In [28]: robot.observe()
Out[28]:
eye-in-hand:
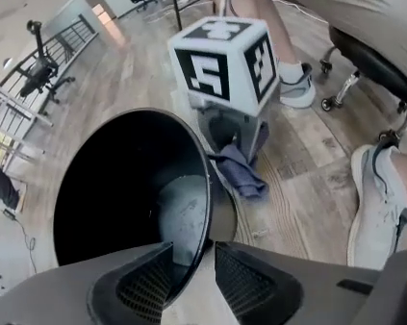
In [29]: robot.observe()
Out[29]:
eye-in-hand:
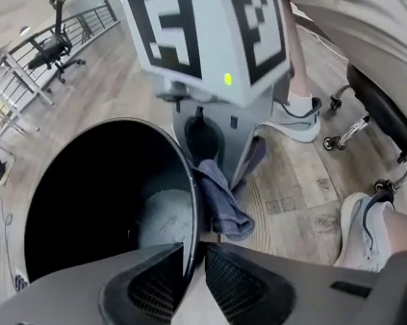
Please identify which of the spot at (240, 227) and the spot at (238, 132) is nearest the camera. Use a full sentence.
Of the spot at (240, 227) and the spot at (238, 132), the camera is closer to the spot at (238, 132).
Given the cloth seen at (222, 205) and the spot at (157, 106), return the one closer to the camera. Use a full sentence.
Between the cloth seen at (222, 205) and the spot at (157, 106), the one that comes first in depth is the cloth seen at (222, 205).
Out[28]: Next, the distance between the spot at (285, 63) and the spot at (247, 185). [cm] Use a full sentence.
The direct distance between the spot at (285, 63) and the spot at (247, 185) works out to 32.4 cm.
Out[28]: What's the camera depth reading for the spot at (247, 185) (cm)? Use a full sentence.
The z-distance from the camera to the spot at (247, 185) is 20.4 cm.
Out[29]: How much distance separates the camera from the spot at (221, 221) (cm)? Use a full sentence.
The picture puts the spot at (221, 221) at a depth of 14.1 cm.
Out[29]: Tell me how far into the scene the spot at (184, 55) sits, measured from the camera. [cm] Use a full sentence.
Measured from the camera, the spot at (184, 55) is 6.7 cm away.
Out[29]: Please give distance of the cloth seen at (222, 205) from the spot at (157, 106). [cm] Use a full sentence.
The real-world distance between the cloth seen at (222, 205) and the spot at (157, 106) is approximately 53.4 cm.
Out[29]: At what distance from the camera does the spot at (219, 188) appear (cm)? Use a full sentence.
The camera sees the spot at (219, 188) at a depth of 15.0 cm.
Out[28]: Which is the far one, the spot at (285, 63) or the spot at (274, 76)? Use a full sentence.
Of the spot at (285, 63) and the spot at (274, 76), the more distant from the viewpoint is the spot at (285, 63).
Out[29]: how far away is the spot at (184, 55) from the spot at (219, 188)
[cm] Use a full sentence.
Measured in 3D, the distance from the spot at (219, 188) to the spot at (184, 55) is 12.1 cm.
